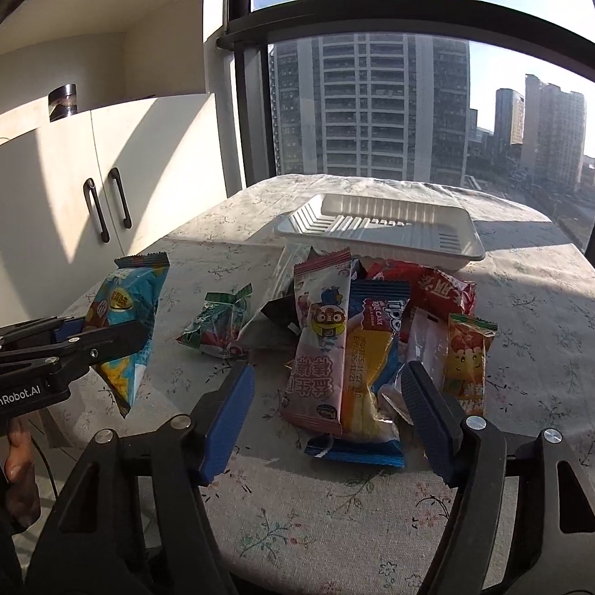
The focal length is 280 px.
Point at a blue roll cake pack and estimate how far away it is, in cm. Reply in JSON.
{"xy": [372, 357], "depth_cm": 17.4}
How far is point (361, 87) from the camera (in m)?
0.632
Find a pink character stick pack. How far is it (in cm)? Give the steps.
Position in the image: (322, 339)
Edges: (310, 431), (319, 259)
Apparent span = sqrt((319 - 310)**2 + (431 - 259)**2) = 172 px
True span ~ 11.6 cm
Depth = focal length * true span / apparent span = 280 * 11.6 / 172 = 18.9 cm
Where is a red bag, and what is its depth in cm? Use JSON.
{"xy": [432, 289], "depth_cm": 24.3}
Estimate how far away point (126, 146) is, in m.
0.399
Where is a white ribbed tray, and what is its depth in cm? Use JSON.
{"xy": [381, 229], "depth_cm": 44.1}
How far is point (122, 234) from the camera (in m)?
0.454
